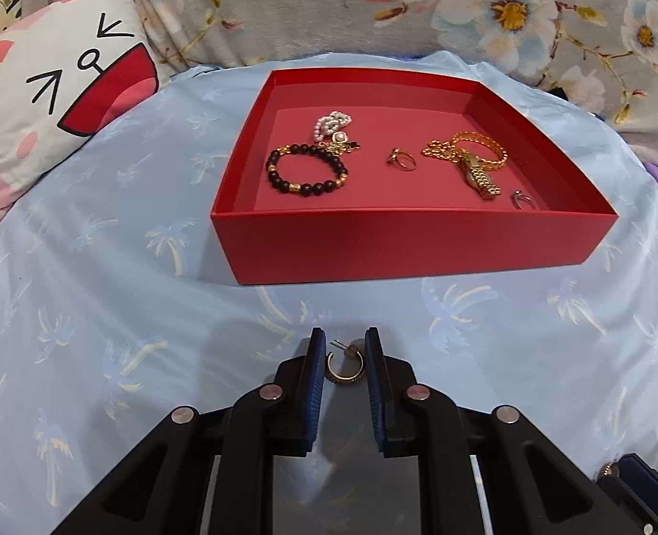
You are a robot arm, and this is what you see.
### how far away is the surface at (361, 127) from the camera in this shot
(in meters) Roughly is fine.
Around 0.26 m.

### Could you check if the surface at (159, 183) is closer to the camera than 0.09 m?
No.

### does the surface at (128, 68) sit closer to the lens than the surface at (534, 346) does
No.

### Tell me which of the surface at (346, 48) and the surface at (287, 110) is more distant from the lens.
The surface at (346, 48).

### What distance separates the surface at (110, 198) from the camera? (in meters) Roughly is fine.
Around 0.20 m.

